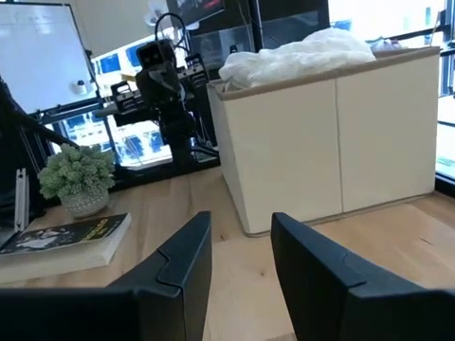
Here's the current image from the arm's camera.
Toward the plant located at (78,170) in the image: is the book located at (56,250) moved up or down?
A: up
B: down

A

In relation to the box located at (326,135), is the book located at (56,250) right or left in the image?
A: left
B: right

A

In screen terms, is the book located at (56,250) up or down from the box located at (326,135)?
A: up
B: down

B

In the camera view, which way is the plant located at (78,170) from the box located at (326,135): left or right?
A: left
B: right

A

